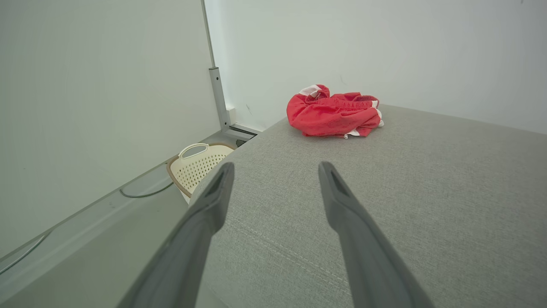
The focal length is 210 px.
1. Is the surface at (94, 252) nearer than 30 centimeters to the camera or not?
No.
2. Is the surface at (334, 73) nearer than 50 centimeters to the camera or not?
No.
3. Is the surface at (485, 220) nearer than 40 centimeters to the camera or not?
Yes.
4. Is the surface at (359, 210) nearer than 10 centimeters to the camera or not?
Yes.
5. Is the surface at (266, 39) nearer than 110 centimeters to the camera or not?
Yes.
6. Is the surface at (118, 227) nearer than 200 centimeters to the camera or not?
Yes.
